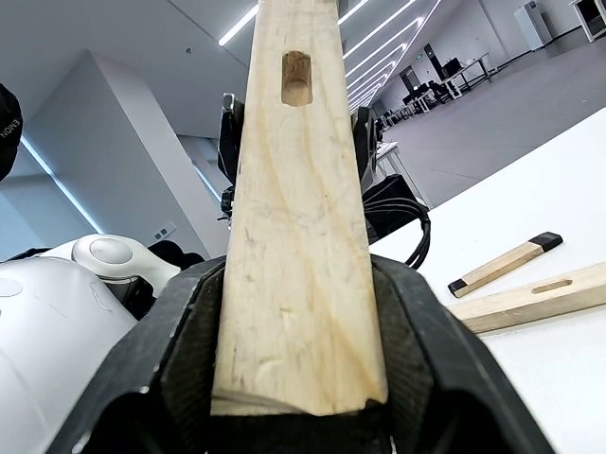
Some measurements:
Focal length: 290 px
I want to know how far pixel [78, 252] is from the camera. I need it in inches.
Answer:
11.7 in
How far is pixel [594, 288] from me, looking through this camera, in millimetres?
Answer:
238 mm
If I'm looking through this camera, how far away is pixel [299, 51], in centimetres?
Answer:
10.9 cm
